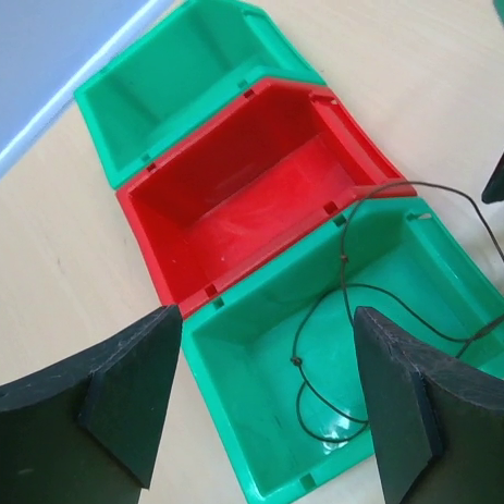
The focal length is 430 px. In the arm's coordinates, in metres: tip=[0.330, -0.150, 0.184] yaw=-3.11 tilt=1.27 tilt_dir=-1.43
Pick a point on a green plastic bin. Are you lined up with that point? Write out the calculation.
Green plastic bin: pixel (212, 48)
Spot straight below the gripper: (358, 369)
Offset right in the picture ≈ -0.104 m
Offset up in the picture ≈ 0.287 m
Picture right, in the arm's axes = (cos(yaw), sin(yaw)) = (cos(-3.11), sin(-3.11)) = (-1.000, -0.032)
Picture up, in the arm's axes = (-sin(yaw), cos(yaw)) = (0.032, -1.000)
Move = offset right × picture right + offset up × picture up = -0.104 × (-1.000, -0.032) + 0.287 × (0.032, -1.000) = (0.113, -0.284) m
Goal = tip + move = (0.330, -0.150) + (0.113, -0.284) = (0.443, -0.434) m
Distance to move = √(0.113² + (-0.284)²) = 0.306 m
Lined up (within 0.02 m)? 0.306 ≥ 0.02, so no
